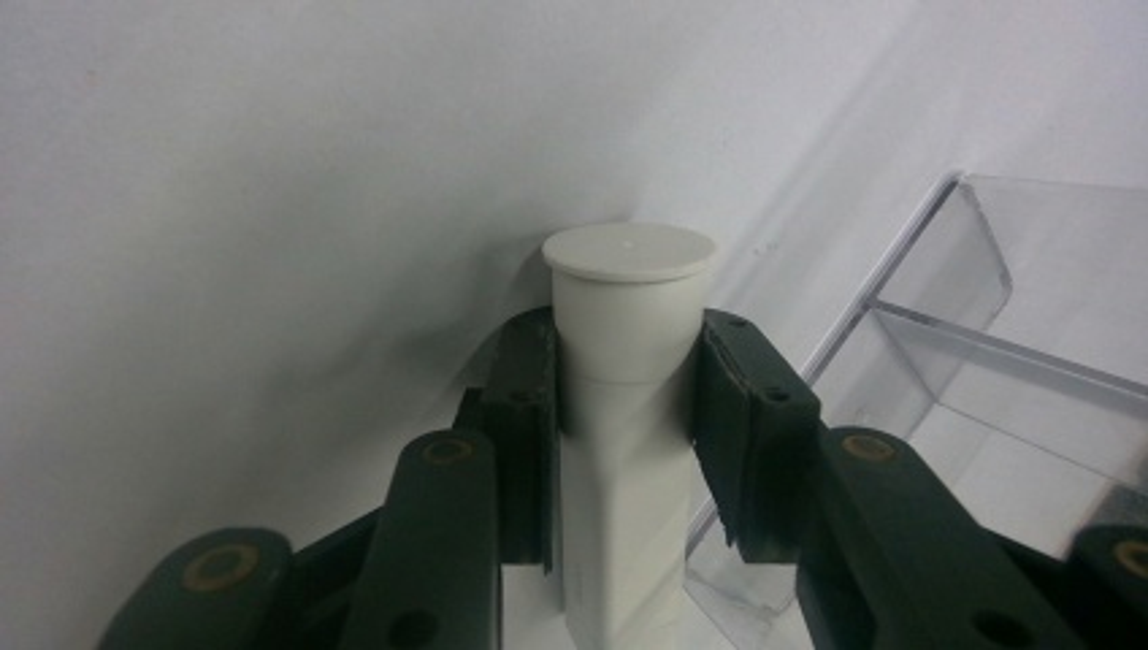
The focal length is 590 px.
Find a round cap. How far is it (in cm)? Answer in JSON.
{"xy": [605, 250], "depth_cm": 8.1}
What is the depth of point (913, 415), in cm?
18.1
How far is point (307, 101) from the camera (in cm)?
8.2
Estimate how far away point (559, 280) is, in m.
0.081
